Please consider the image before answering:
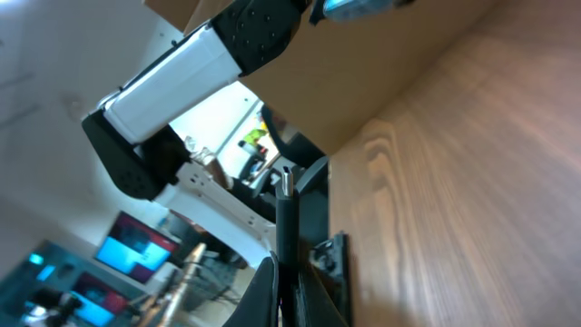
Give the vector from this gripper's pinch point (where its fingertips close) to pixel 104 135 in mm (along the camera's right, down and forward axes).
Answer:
(-211, -66, 243)

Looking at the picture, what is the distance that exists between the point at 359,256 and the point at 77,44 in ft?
9.26

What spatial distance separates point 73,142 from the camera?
2.83 m

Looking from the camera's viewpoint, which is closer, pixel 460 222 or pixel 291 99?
pixel 460 222

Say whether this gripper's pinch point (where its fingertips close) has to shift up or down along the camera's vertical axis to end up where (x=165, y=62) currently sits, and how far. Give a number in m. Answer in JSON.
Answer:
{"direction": "up", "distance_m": 0.136}

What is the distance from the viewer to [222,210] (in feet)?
1.37

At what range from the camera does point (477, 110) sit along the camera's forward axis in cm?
53.3

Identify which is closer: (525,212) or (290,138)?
(525,212)

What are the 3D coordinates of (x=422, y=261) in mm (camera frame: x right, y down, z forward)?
(200, 146, 434)

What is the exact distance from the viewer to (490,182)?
41.8 cm

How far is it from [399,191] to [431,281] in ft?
0.68

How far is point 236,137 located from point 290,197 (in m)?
2.78

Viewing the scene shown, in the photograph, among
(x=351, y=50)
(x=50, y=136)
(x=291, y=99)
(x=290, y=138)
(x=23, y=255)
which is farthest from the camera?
(x=23, y=255)

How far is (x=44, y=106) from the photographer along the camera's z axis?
2.65 metres

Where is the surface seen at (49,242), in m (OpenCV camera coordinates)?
(-2.727, 0.918, 3.335)

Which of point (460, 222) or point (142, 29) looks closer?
point (460, 222)

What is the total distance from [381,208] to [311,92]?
0.43 meters

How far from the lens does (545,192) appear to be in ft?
1.14

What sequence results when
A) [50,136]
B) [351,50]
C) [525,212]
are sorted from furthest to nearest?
[50,136], [351,50], [525,212]

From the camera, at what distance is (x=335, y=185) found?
32.67 inches

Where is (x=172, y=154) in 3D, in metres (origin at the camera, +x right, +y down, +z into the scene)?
(-0.154, -0.011, 0.394)

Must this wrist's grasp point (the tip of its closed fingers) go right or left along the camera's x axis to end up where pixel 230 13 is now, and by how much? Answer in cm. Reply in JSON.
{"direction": "left", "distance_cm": 5.0}

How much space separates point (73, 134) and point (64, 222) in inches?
46.07

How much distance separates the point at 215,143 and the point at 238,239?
258.8 centimetres

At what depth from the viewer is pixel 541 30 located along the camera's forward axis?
52.1 cm

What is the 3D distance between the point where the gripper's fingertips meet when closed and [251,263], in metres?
0.38

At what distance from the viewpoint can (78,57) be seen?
242.5cm
